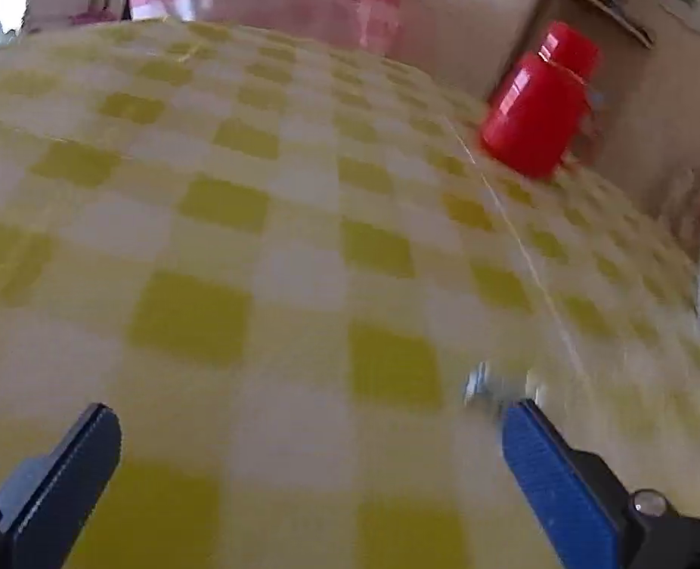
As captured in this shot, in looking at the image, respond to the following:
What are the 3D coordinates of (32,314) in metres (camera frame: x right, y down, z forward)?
(-0.152, 0.015, 0.186)

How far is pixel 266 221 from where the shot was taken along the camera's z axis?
31.6 cm

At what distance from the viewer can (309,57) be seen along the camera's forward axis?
695 mm

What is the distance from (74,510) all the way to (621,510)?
0.354 ft

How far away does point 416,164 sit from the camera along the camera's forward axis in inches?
20.04

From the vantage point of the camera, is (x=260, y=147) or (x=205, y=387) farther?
(x=260, y=147)

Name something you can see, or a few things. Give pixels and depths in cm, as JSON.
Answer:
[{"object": "cloth", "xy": [178, 203], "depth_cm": 29.2}, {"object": "red thermos jug", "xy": [539, 103], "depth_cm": 60.3}]

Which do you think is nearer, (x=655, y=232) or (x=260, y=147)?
(x=260, y=147)

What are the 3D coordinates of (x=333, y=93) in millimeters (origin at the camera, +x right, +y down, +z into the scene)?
(-19, -260, 596)

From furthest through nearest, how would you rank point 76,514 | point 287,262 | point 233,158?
1. point 233,158
2. point 287,262
3. point 76,514

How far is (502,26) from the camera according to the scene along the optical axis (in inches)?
43.27

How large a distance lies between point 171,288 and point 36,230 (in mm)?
92

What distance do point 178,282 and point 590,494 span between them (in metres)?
0.223

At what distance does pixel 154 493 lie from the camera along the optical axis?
0.512 ft

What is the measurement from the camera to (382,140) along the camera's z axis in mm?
522

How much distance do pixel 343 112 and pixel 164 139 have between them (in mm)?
263

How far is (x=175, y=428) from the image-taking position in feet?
0.595

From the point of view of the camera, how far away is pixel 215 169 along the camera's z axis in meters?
0.341
